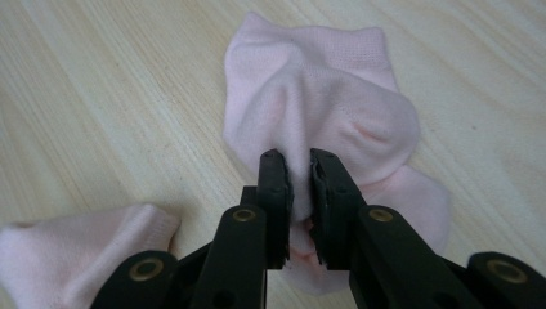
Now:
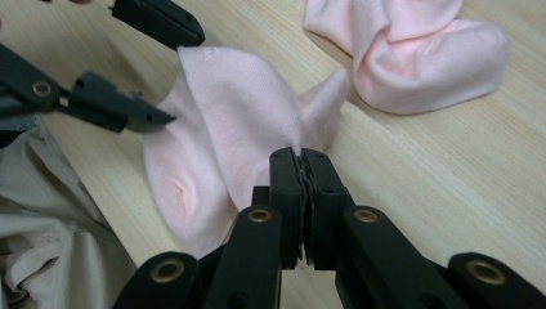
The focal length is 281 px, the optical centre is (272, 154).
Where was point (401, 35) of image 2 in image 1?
hidden
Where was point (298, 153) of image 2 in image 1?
moved
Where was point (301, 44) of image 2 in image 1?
[216, 159]
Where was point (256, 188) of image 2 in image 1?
on the gripper
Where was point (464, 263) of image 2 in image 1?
on the gripper
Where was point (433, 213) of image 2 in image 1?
out of view
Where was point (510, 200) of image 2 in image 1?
out of view
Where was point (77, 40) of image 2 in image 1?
out of view
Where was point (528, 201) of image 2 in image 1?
out of view
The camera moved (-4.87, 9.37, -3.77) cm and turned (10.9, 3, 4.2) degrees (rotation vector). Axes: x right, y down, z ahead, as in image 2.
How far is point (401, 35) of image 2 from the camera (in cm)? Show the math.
In image 1: hidden, so can't triangulate
Estimated depth ≈ 15.1 cm
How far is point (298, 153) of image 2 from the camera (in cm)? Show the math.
In image 1: it moved, so can't triangulate
Estimated depth ≈ 9.1 cm
